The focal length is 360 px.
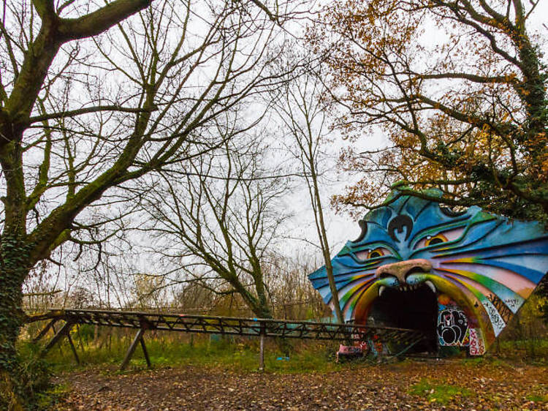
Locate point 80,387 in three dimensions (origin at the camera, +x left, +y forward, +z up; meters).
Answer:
(4.08, 7.58, -3.83)

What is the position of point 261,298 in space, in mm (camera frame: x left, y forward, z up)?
(549, 15508, -4003)

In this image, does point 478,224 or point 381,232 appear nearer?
point 478,224

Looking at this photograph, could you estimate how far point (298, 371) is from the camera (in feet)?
32.5

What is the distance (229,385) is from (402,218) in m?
9.02

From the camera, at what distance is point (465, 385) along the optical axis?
277 inches

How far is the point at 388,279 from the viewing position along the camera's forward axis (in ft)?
43.5

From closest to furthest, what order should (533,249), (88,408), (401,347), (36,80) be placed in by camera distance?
(36,80) < (88,408) < (533,249) < (401,347)

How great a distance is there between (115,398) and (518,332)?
17202mm

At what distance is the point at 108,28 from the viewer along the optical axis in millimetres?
4055

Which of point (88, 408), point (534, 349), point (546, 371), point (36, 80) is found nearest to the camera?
point (36, 80)

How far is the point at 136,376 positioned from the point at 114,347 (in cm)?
609

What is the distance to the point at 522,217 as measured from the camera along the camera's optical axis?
1034 centimetres

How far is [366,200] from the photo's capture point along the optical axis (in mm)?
12211

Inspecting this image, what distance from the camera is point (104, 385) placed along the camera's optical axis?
771 centimetres

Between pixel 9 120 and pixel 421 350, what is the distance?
18.0 metres

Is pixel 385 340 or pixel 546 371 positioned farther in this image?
pixel 385 340

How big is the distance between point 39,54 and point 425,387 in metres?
8.08

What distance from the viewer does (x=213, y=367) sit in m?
10.7

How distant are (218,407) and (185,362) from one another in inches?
271

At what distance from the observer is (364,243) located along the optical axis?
1478 cm

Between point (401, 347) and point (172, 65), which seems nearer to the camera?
point (172, 65)

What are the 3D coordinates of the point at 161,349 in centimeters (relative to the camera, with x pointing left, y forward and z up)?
(452, 1454, -581)
